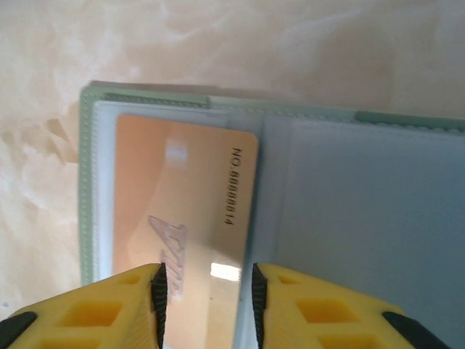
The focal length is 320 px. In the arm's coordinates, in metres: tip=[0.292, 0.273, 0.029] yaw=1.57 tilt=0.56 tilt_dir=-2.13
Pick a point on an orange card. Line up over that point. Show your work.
Orange card: pixel (176, 196)
Going straight down, the gripper lands at: (226, 262)
Error right in the image: about -0.019 m
Error up in the image: about 0.019 m
Image right, in the arm's axes = (cos(yaw), sin(yaw)) = (cos(1.57), sin(1.57)) = (0.001, 1.000)
Image up, in the arm's axes = (-sin(yaw), cos(yaw)) = (-1.000, 0.001)
Move = error right * image right + error up * image up = -0.019 * (0.001, 1.000) + 0.019 * (-1.000, 0.001) = (-0.019, -0.019) m
Target = tip + move = (0.292, 0.273) + (-0.019, -0.019) = (0.273, 0.254) m
Distance to move = sqrt((-0.019)^2 + (-0.019)^2) = 0.027 m
Lined up to begin with (within 0.02 m)? 0.027 >= 0.02, so no
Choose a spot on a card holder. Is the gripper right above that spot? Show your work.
Card holder: pixel (360, 204)
Going straight down, the gripper lands at: (226, 262)
Error right in the image: about 0.038 m
Error up in the image: about 0.024 m
Image right, in the arm's axes = (cos(yaw), sin(yaw)) = (cos(1.57), sin(1.57)) = (0.001, 1.000)
Image up, in the arm's axes = (-sin(yaw), cos(yaw)) = (-1.000, 0.001)
Move = error right * image right + error up * image up = 0.038 * (0.001, 1.000) + 0.024 * (-1.000, 0.001) = (-0.024, 0.038) m
Target = tip + move = (0.292, 0.273) + (-0.024, 0.038) = (0.268, 0.311) m
Distance to move = sqrt((-0.024)^2 + 0.038^2) = 0.045 m
Lined up (within 0.02 m)? 0.045 >= 0.02, so no
